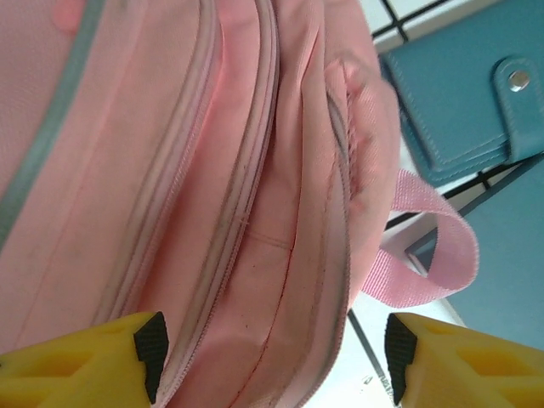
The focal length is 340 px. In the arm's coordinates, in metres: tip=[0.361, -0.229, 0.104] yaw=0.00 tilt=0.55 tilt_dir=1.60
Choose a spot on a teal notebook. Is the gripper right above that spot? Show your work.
Teal notebook: pixel (501, 305)
Going straight down, the gripper lands at: (276, 309)
Gap right in the picture ≈ 0.116 m
Gap up in the picture ≈ -0.011 m
Picture right, in the arm's axes = (cos(yaw), sin(yaw)) = (cos(0.00), sin(0.00)) = (1.000, 0.000)
Picture up, in the arm's axes = (-sin(yaw), cos(yaw)) = (0.000, 1.000)
Move = gap right * picture right + gap up * picture up = 0.116 * (1.000, 0.000) + (-0.011) * (0.000, 1.000) = (0.116, -0.011) m
New position = tip + move = (0.361, -0.229) + (0.116, -0.011) = (0.477, -0.240) m
Distance to move = sqrt(0.116^2 + (-0.011)^2) = 0.117 m
Lined up (within 0.02 m)? 0.117 >= 0.02, so no
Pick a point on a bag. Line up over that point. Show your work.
Bag: pixel (199, 169)
Going straight down, the gripper lands at: (276, 309)
Gap right in the picture ≈ -0.030 m
Gap up in the picture ≈ 0.052 m
Picture right, in the arm's axes = (cos(yaw), sin(yaw)) = (cos(0.00), sin(0.00)) = (1.000, 0.000)
Picture up, in the arm's axes = (-sin(yaw), cos(yaw)) = (0.000, 1.000)
Move = gap right * picture right + gap up * picture up = -0.030 * (1.000, 0.000) + 0.052 * (0.000, 1.000) = (-0.030, 0.052) m
New position = tip + move = (0.361, -0.229) + (-0.030, 0.052) = (0.331, -0.177) m
Distance to move = sqrt((-0.030)^2 + 0.052^2) = 0.060 m
Lined up already (within 0.02 m)? 0.060 >= 0.02, so no
